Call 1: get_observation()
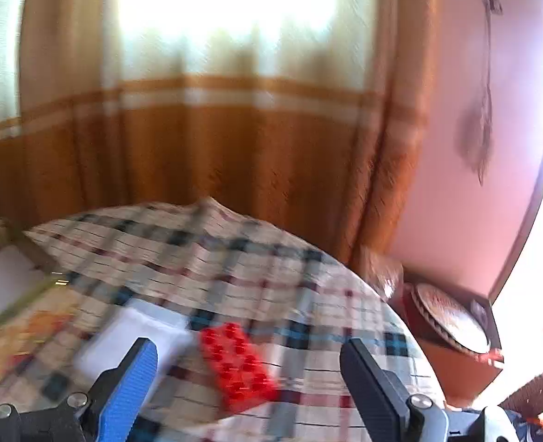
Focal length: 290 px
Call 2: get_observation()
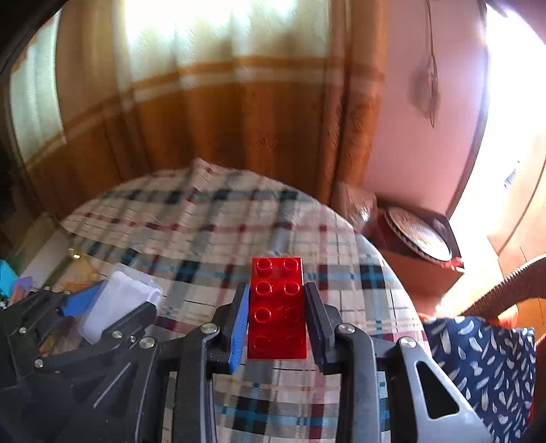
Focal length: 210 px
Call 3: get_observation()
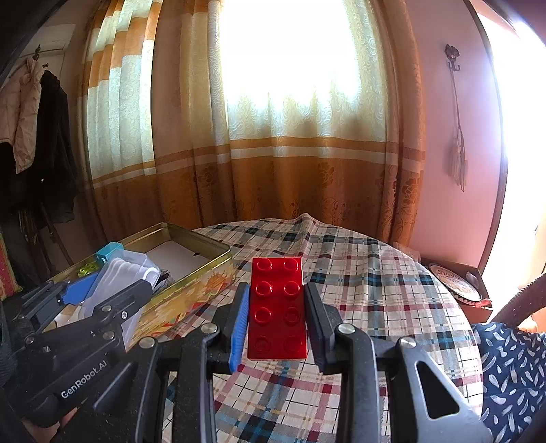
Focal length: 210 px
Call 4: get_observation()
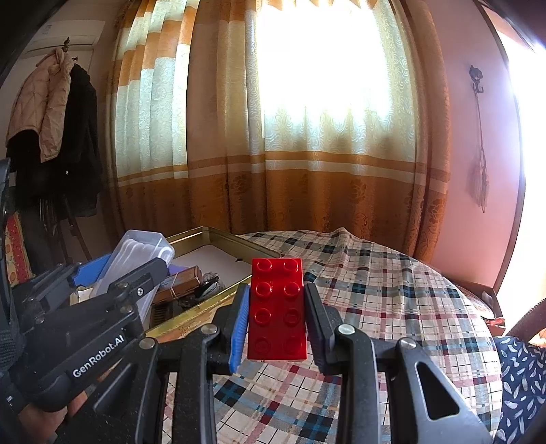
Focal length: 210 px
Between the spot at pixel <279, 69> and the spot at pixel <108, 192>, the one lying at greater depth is the spot at pixel <108, 192>.
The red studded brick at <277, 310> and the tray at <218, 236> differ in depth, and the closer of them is the red studded brick.
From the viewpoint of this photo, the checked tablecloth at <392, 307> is 24 cm away.
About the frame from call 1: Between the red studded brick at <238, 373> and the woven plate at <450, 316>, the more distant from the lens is the woven plate.
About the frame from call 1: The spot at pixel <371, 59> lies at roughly 42 cm from the camera.
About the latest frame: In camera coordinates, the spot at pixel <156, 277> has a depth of 13 cm.
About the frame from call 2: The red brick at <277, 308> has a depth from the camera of 11 cm.
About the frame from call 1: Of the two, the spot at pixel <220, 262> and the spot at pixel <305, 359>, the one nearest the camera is the spot at pixel <305, 359>.
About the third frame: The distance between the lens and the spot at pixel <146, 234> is 34 cm.
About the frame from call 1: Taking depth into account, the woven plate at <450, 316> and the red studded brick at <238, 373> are 61 cm apart.
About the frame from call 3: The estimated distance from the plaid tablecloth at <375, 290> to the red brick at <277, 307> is 19 cm.
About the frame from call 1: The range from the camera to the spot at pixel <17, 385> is 12 cm.
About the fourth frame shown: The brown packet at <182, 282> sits 22 cm from the camera.
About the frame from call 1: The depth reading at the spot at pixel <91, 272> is 26 cm.
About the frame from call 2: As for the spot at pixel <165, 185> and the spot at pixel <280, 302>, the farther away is the spot at pixel <165, 185>.
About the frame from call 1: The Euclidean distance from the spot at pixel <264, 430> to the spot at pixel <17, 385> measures 19 cm.
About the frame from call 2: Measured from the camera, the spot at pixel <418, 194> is 64 cm away.
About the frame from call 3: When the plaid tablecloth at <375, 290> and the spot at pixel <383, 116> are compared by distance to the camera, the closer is the plaid tablecloth at <375, 290>.
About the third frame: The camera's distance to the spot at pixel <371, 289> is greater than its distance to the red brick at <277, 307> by 14 cm.
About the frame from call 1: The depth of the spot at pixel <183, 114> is 55 cm.
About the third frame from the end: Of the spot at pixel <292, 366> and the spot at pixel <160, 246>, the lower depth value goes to the spot at pixel <292, 366>.
